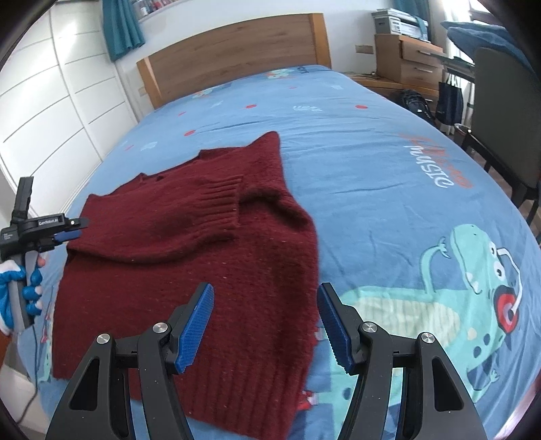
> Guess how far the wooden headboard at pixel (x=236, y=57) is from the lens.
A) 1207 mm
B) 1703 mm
A)
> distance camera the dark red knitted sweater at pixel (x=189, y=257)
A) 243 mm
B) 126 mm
A)
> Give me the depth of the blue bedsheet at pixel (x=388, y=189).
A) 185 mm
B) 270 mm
B)
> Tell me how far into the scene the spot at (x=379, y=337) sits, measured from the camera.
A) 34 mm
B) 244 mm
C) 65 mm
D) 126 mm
C)
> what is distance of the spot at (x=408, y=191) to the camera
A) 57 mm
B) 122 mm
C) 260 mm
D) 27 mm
C)
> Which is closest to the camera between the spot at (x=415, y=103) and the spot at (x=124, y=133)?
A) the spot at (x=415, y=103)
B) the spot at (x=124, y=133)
A)
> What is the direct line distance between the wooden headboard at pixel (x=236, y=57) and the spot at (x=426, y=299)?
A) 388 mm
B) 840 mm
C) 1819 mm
C)
